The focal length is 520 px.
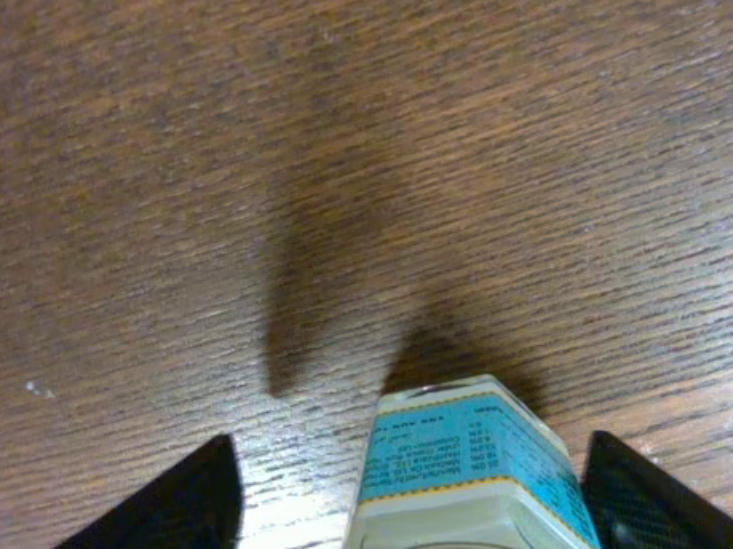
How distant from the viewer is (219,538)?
88 millimetres

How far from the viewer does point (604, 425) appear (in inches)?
4.05

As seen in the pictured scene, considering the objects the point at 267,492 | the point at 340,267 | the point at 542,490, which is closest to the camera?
the point at 542,490

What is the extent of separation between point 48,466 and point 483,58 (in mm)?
134

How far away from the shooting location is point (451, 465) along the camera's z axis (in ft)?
0.249

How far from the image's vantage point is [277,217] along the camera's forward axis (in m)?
0.098

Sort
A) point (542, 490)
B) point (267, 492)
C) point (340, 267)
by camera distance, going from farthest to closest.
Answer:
point (267, 492), point (340, 267), point (542, 490)

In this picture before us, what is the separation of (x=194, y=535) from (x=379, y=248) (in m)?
0.055

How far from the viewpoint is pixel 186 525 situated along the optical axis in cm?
7.6

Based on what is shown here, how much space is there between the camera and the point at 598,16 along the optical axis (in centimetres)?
7.9

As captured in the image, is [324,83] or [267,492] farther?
[267,492]

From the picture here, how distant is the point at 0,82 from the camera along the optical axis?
0.098m

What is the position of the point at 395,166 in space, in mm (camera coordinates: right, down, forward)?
(5, -19, 92)

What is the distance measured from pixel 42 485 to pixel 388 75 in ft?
0.416

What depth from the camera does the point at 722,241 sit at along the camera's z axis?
87mm

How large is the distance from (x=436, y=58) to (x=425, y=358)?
0.183 ft

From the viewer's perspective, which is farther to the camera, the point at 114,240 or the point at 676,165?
the point at 114,240

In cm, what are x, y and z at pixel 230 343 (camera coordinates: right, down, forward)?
(-2.7, 1.4, 11.0)

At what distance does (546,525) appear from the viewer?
68 mm

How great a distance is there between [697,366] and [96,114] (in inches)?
4.82

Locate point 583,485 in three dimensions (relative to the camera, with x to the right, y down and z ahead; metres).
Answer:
(0.040, 0.039, 0.090)

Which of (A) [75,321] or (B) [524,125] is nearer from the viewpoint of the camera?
(B) [524,125]

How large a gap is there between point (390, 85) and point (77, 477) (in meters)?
0.117
